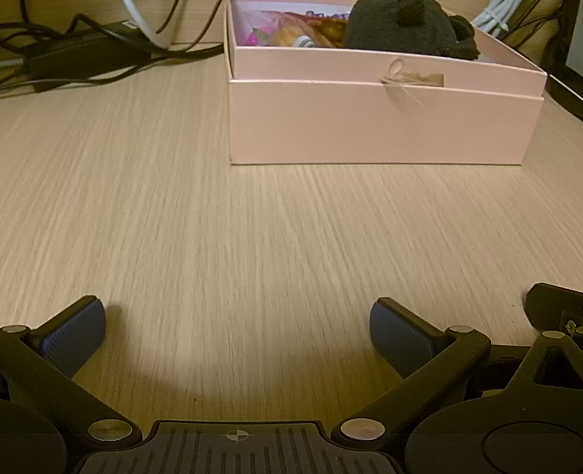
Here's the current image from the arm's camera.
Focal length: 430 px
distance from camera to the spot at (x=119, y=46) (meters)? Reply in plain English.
The camera sees the spot at (x=119, y=46) at a depth of 0.320 meters.
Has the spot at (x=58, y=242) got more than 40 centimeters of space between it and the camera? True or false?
false
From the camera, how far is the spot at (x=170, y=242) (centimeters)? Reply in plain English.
Relative to the camera, the spot at (x=170, y=242) sits at a depth of 18.7 centimeters.
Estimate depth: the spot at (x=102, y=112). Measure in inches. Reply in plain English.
Relative to the camera, the spot at (x=102, y=112) sits at a depth of 10.8 inches.
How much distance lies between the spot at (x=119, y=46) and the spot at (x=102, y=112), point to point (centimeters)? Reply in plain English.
The spot at (x=102, y=112) lies at a distance from the spot at (x=119, y=46) of about 8.7 centimeters.
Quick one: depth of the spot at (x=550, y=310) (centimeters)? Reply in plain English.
Looking through the camera, the spot at (x=550, y=310) is about 15.1 centimeters away.
